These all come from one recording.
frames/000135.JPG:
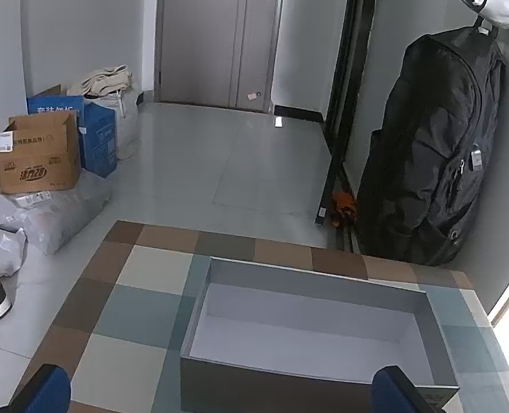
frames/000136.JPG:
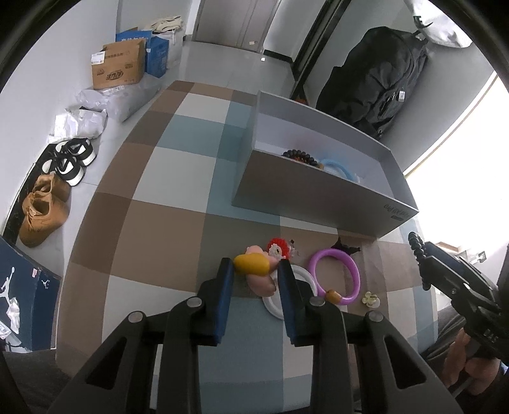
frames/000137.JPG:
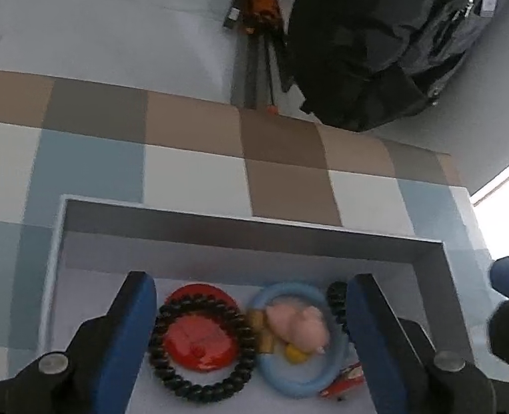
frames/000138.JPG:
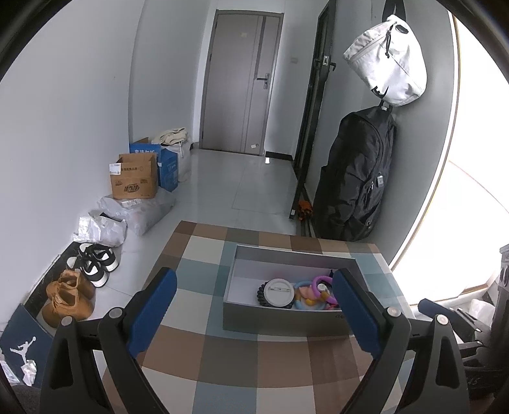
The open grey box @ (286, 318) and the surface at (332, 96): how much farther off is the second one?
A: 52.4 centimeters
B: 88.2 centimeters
B
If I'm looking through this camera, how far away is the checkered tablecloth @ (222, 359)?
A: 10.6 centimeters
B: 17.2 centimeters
B
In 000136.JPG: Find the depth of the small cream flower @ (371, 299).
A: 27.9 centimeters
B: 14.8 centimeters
B
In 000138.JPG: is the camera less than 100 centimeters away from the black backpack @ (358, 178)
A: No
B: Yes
B
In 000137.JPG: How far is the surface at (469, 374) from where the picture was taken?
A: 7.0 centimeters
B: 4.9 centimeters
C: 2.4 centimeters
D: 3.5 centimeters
A
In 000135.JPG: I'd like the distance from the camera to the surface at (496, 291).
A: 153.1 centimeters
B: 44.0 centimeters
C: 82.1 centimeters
B
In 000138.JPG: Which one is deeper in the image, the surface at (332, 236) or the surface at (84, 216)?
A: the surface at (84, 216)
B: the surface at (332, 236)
A
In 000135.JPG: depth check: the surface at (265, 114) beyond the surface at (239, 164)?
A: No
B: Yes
B
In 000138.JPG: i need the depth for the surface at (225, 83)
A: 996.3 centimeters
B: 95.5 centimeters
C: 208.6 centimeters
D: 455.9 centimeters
C
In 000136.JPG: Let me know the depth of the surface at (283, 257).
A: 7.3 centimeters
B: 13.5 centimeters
B
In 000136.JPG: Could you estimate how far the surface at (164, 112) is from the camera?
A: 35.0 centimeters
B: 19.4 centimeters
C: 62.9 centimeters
B
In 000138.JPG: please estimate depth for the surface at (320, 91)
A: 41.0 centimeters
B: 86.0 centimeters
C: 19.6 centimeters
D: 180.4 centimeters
B
